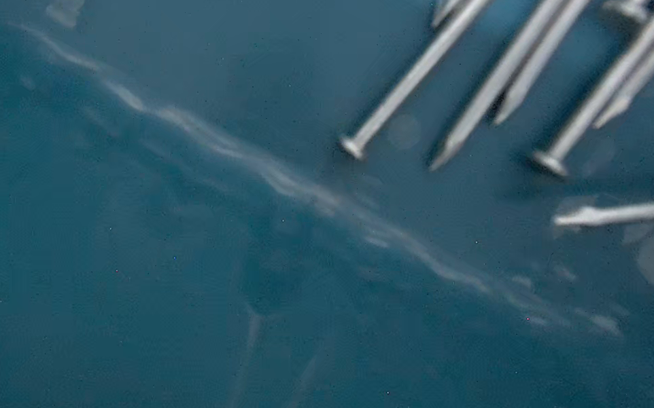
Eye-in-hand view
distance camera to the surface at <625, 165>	92 millimetres
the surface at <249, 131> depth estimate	81 millimetres
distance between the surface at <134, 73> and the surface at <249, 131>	23 millimetres
